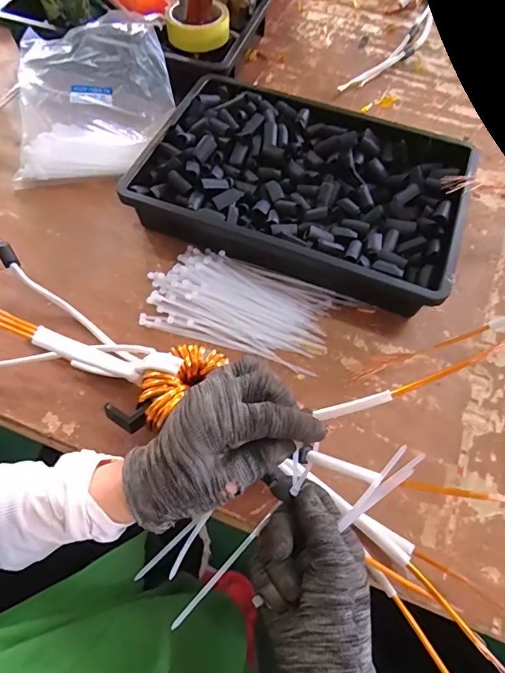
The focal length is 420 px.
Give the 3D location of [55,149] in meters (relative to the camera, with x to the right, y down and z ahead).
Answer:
(-0.255, -0.242, 0.540)

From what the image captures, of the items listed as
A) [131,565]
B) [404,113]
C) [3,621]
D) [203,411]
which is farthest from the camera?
[404,113]

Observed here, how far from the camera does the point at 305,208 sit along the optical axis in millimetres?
472

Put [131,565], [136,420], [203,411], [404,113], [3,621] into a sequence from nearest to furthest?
1. [203,411]
2. [136,420]
3. [3,621]
4. [131,565]
5. [404,113]

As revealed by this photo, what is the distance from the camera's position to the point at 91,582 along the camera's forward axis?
0.451 metres

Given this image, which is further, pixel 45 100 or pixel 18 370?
pixel 45 100

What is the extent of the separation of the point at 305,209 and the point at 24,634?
516 millimetres

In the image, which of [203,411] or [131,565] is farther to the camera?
[131,565]

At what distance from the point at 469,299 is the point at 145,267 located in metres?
0.378

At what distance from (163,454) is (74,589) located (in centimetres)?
29.1

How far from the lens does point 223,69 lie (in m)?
0.571

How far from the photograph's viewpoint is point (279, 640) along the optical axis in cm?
27.2

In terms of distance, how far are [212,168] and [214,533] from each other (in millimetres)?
694

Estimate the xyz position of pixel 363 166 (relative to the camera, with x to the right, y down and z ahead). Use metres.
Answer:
(0.137, -0.211, 0.516)

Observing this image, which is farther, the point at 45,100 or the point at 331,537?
the point at 45,100

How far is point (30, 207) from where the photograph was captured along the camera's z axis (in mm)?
527

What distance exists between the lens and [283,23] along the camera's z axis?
0.743m

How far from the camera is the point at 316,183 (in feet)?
1.616

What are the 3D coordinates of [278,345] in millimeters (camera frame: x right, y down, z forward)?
(28, 9, 447)

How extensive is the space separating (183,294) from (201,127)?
0.216 meters

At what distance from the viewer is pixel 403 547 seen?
34.4 cm

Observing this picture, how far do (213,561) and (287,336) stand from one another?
0.613 m

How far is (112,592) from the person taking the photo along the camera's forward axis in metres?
0.454
